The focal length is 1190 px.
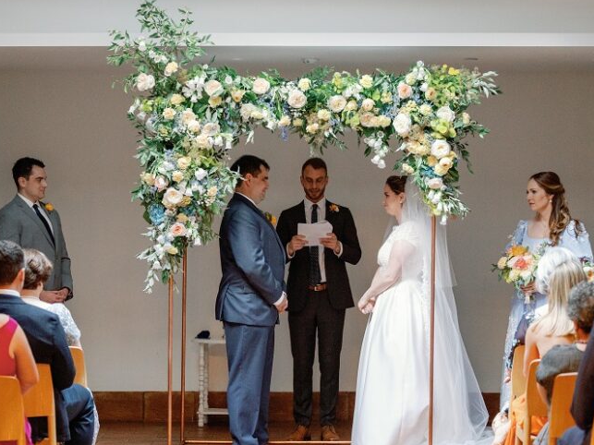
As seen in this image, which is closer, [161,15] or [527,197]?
[161,15]

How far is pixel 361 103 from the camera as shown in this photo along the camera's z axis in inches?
292

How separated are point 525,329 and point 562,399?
2.88 m

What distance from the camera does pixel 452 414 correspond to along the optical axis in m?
8.06

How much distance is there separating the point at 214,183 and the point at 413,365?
5.99 ft

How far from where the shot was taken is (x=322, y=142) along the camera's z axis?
24.6 feet

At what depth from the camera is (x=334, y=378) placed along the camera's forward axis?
8.74 meters

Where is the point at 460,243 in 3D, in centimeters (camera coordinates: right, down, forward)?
(133, 17, 972)

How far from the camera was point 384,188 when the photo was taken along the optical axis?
8.75 m

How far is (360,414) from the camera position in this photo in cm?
801

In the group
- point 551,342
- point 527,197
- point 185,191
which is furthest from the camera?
point 527,197

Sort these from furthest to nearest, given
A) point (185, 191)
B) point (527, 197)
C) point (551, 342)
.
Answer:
point (527, 197)
point (185, 191)
point (551, 342)

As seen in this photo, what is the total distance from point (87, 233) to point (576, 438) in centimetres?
578

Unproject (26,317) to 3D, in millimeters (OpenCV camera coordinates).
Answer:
(-1252, 438, 5495)

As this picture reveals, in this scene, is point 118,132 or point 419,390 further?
point 118,132

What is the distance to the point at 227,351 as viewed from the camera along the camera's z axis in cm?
783

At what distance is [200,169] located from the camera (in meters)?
7.33

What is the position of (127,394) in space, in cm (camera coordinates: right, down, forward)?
(-139, 141, 970)

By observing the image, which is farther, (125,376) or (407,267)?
(125,376)

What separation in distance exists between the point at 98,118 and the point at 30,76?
642 millimetres

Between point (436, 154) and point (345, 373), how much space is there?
2875 millimetres

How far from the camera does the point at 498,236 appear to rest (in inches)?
381

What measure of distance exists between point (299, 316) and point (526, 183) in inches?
89.9
